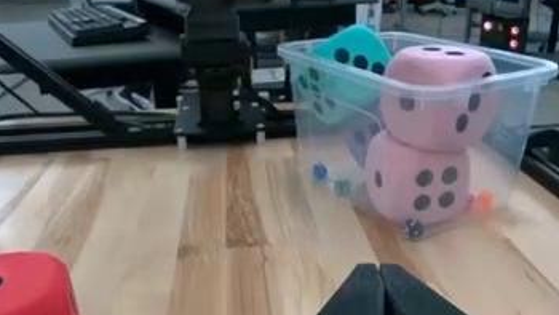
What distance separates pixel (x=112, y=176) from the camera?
I'd estimate 64.7 cm.
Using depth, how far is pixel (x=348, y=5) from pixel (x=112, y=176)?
About 72.8 cm.
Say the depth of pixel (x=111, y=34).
Close to 110.7 cm.
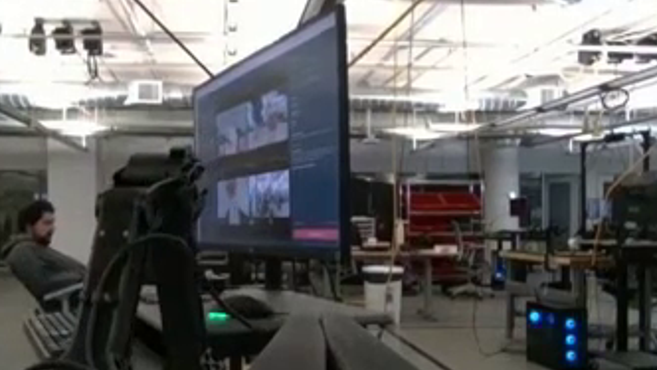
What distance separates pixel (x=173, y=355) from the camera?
I'd estimate 67.9 cm.
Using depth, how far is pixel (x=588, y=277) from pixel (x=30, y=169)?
About 476.0 cm.
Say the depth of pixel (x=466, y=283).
Close to 641.9 cm.
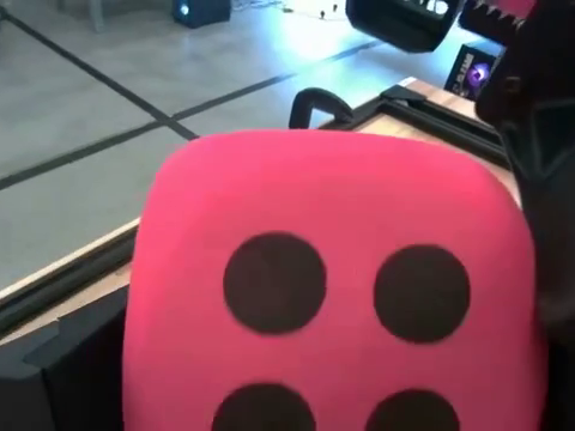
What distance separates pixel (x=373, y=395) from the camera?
I'd estimate 6.8 cm.
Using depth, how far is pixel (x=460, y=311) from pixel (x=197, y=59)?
About 317.0 cm.
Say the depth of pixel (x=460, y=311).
Close to 7.0 cm.
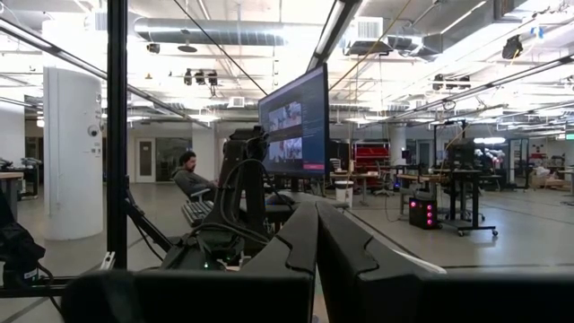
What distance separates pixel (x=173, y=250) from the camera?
I'd estimate 42.6 cm.
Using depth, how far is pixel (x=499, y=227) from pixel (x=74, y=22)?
About 663.2 cm.
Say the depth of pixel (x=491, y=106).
Close to 551.5 cm.
